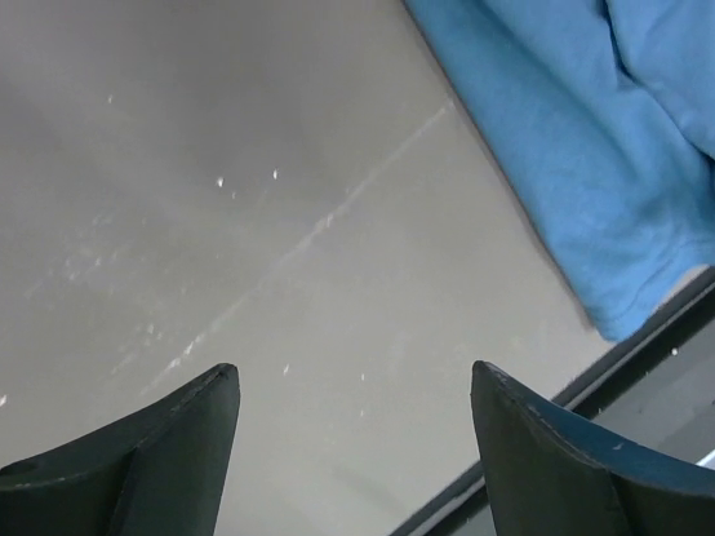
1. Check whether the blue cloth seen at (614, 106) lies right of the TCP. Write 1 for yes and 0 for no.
1
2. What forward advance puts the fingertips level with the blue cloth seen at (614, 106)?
12 centimeters in the pointing direction.
